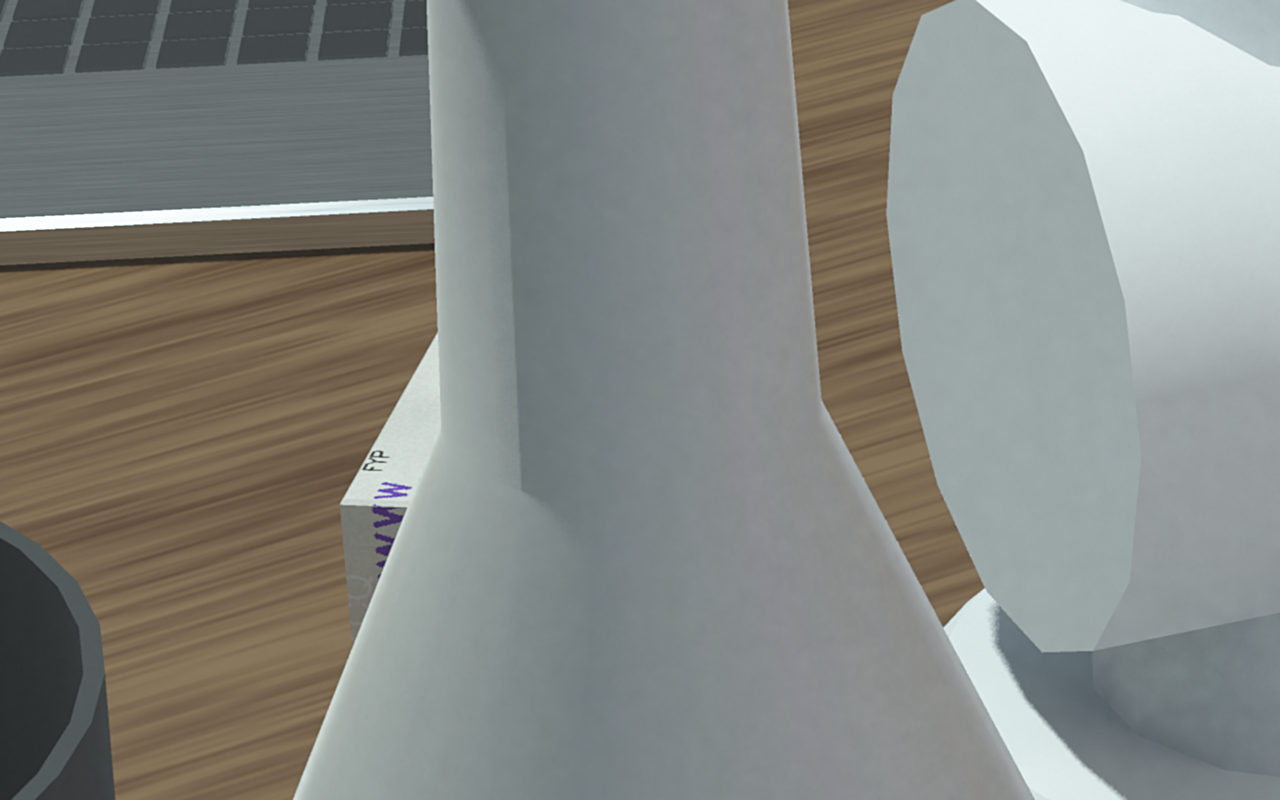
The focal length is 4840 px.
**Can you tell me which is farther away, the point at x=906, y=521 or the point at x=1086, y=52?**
It's the point at x=906, y=521.

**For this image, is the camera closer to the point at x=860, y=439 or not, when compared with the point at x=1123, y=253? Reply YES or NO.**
NO.

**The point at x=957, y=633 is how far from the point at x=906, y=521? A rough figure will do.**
About 120 mm, straight-line.

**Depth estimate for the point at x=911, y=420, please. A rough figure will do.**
Around 963 mm.

